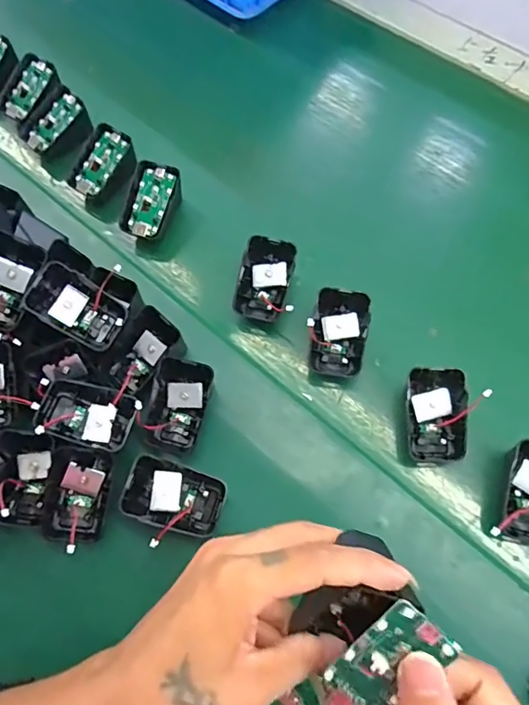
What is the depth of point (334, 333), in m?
0.387
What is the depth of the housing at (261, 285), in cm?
42.5
